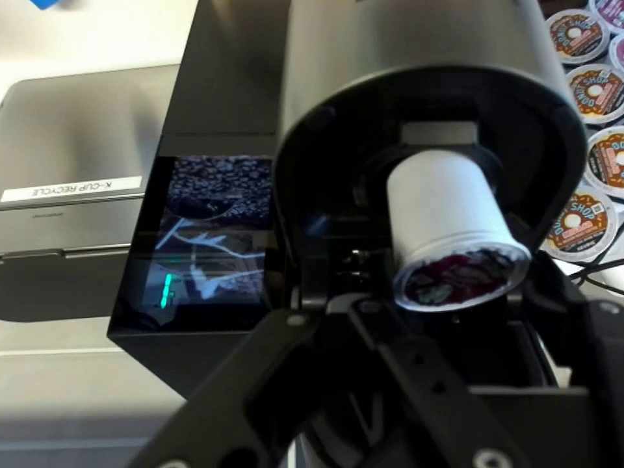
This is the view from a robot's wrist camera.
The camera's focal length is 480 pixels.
What's the real length of the white K-cup pod, longest dimension?
A. 13 cm B. 8 cm C. 5 cm
Answer:
C
Width of the white K-cup pod greater than 1 cm?
A. No B. Yes
Answer:
B
which one closer to camera, the white K-cup pod or the lit screen?
A. the white K-cup pod B. the lit screen
Answer:
A
I'd like the distance from the camera to the stainless steel box.
A. 43 cm B. 28 cm
Answer:
A
